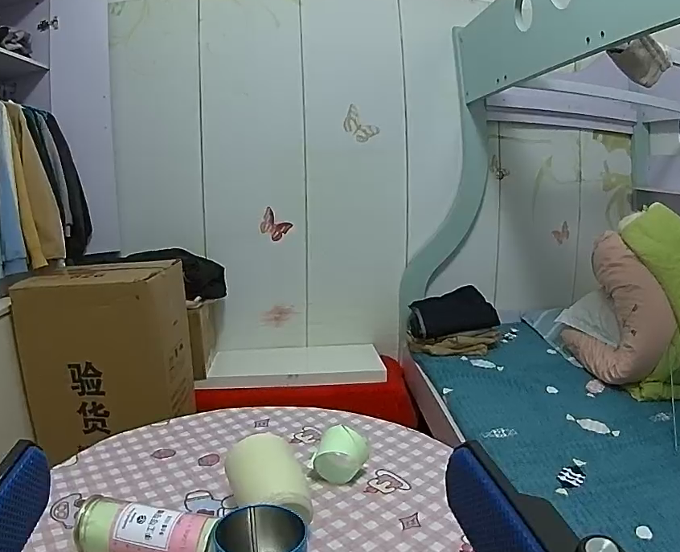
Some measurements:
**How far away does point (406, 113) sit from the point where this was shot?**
188.5 cm

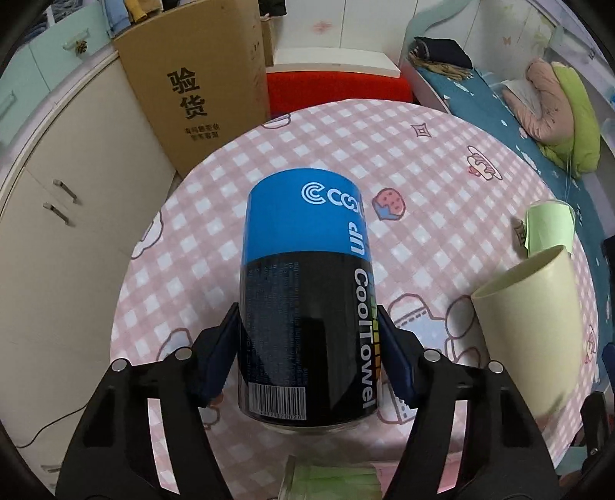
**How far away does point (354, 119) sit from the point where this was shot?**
21.6 cm

